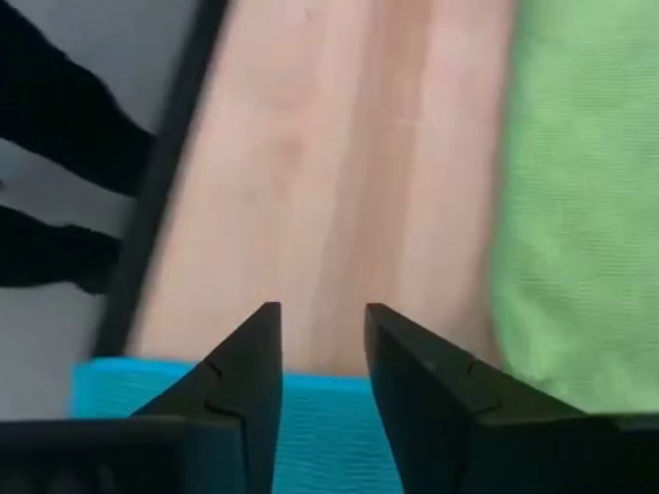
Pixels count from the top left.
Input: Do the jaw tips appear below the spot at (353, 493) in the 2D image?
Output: no
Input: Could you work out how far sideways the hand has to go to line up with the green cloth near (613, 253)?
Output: right: 91 millimetres
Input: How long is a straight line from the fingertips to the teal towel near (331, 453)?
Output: about 57 millimetres
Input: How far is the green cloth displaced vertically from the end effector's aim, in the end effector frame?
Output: up: 4 millimetres
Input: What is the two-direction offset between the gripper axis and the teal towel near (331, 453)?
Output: right: 2 millimetres, down: 56 millimetres
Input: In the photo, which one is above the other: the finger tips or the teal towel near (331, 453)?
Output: the finger tips
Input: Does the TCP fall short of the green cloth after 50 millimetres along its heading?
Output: no
